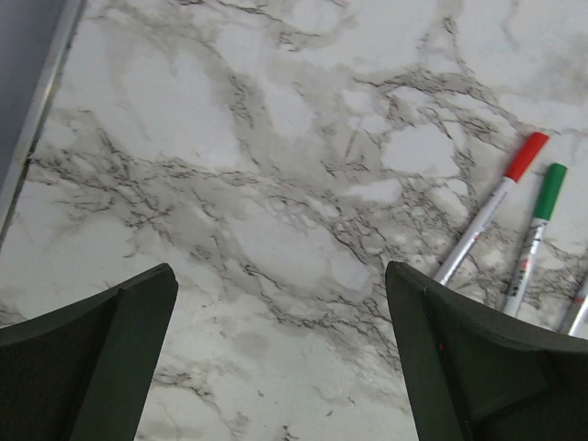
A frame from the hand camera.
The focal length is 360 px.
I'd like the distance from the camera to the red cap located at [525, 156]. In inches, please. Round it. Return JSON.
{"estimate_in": 10}

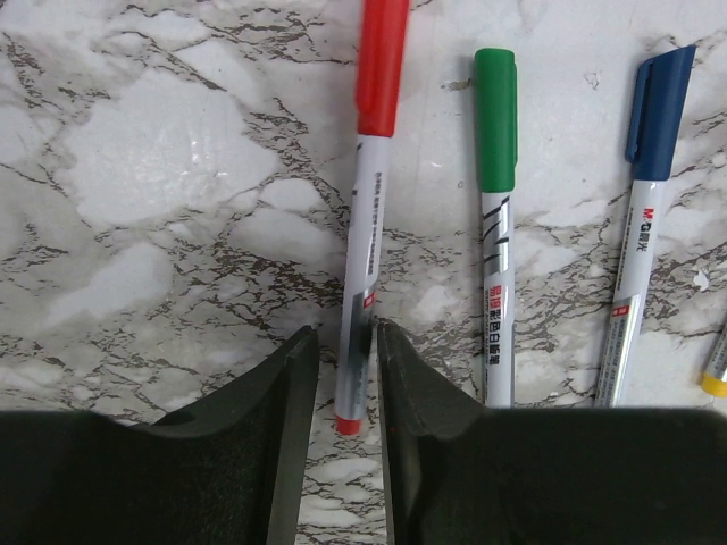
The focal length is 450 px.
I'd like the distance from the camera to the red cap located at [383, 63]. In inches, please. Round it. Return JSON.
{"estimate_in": 5}

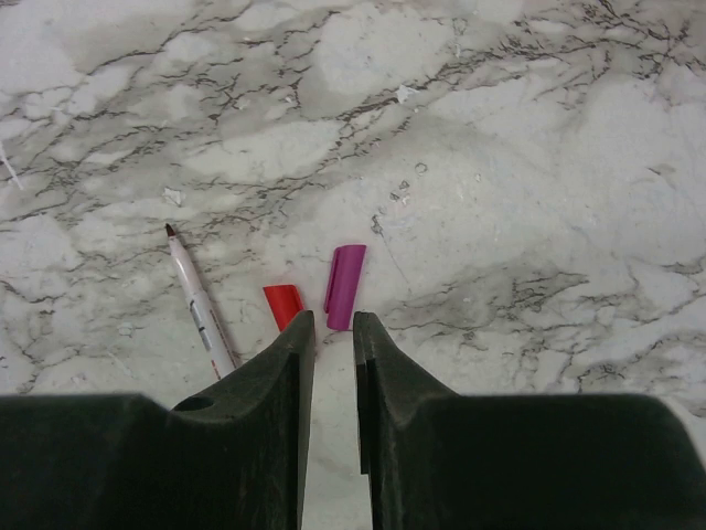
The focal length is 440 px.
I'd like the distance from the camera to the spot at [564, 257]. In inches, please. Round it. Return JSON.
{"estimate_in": 9}

